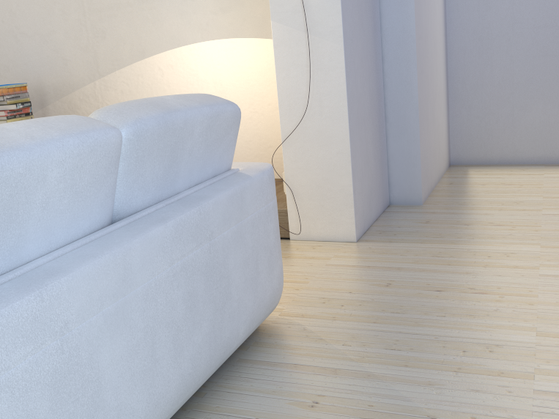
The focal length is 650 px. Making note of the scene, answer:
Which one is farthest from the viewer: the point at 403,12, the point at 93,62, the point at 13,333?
the point at 93,62

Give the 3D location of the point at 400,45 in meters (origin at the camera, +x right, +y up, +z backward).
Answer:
(0.67, 0.91, -3.55)

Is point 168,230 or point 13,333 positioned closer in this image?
point 13,333

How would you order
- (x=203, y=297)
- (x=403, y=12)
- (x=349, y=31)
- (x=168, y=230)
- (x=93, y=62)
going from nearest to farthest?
1. (x=168, y=230)
2. (x=203, y=297)
3. (x=349, y=31)
4. (x=403, y=12)
5. (x=93, y=62)

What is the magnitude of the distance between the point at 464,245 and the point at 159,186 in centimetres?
170

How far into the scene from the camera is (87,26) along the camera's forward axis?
14.0 feet

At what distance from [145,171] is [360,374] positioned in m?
0.87

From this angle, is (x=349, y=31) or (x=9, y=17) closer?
(x=349, y=31)

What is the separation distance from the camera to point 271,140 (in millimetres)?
3989

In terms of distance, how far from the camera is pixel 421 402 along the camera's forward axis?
1.77 metres

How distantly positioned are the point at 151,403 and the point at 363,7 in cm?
234

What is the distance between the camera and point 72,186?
1.44 meters

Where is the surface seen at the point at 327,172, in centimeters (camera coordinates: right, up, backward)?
(23, 18, -314)

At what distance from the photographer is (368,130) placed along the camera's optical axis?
337 cm

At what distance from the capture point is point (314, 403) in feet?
5.96

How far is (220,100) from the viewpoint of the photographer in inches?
81.6

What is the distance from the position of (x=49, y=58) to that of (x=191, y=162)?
2987mm

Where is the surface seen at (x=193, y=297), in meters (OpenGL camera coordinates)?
(-0.23, -0.23, -1.74)

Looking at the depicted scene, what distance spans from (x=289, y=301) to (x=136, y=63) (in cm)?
233

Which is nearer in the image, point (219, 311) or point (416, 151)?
point (219, 311)

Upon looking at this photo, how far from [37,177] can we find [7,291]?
239 millimetres

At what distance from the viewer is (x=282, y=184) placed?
3847mm

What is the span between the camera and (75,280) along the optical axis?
1319 mm
